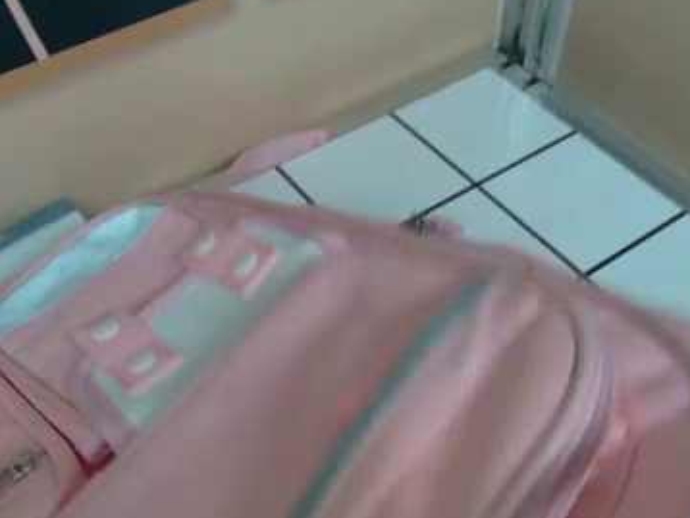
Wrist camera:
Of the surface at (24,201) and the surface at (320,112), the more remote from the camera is the surface at (320,112).
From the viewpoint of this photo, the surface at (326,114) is 0.592m away.
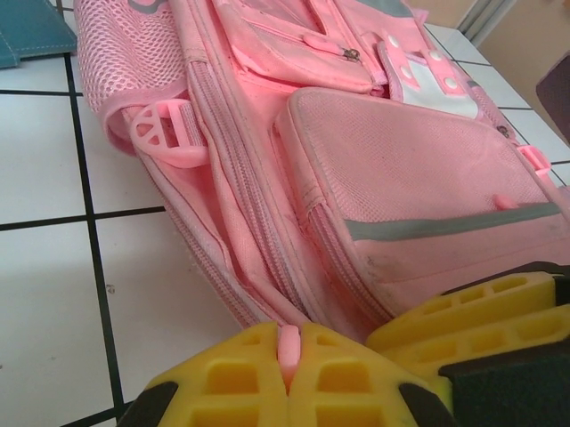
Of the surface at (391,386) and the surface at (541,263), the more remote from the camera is the surface at (541,263).
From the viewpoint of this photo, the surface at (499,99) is 0.494m away.
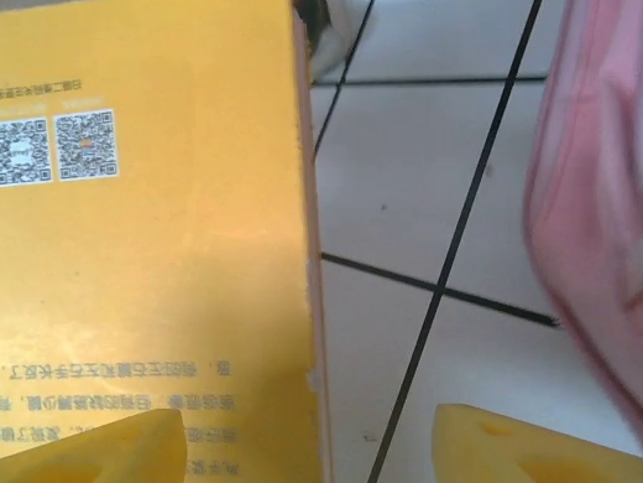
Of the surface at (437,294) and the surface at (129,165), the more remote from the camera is the surface at (437,294).
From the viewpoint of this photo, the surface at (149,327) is 0.097m away.
